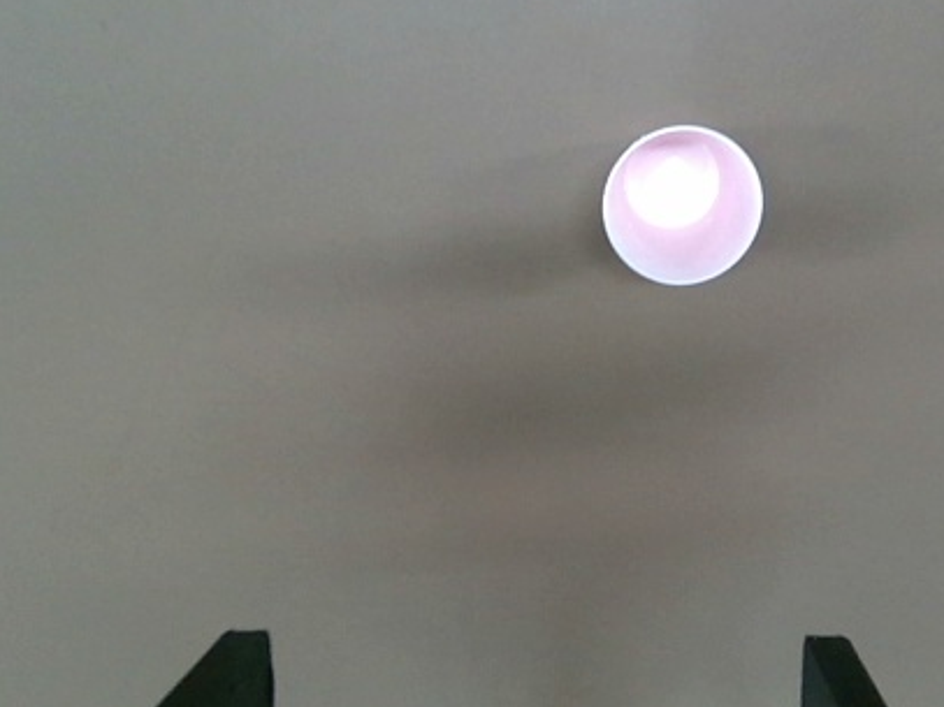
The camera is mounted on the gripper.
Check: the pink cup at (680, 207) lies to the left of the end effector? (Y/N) N
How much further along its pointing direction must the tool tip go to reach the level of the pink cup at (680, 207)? 14.0 in ahead.
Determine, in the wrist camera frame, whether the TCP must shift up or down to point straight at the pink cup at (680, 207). Shift up.
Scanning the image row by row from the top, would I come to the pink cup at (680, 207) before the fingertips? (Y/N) Y.
